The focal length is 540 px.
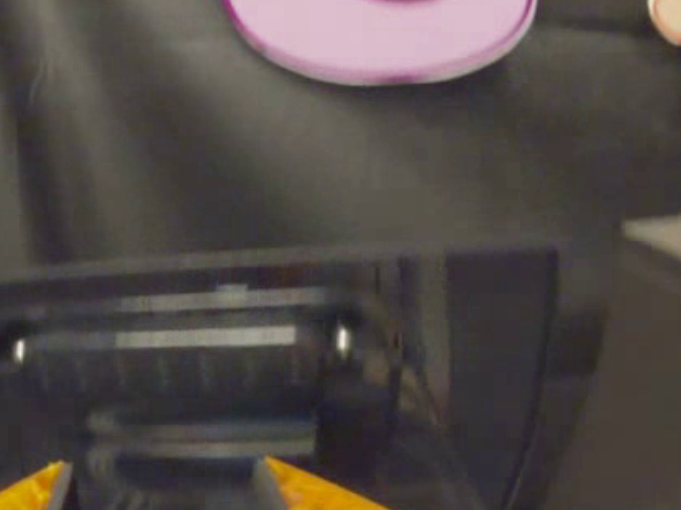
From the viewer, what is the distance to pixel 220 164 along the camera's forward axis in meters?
0.390

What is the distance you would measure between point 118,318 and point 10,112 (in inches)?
10.97

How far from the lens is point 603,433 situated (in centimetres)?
25.6

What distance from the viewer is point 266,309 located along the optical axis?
0.189m

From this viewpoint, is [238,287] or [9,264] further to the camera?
[9,264]

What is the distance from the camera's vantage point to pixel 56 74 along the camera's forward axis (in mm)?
350

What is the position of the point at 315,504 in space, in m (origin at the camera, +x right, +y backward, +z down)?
(-0.002, -0.124, 0.072)

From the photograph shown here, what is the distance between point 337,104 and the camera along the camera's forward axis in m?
0.386

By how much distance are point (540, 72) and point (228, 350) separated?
1.161ft

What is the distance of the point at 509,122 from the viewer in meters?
0.402

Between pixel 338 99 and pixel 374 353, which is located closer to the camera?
pixel 374 353

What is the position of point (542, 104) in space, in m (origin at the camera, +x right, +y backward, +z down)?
(0.171, -0.400, -0.133)

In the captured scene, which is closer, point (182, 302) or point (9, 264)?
point (182, 302)

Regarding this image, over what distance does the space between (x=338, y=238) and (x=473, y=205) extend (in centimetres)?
11.2

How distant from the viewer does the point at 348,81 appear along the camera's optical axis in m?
0.381

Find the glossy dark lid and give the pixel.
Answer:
(202,377)

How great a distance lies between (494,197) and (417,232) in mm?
71

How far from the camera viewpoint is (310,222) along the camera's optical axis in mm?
409
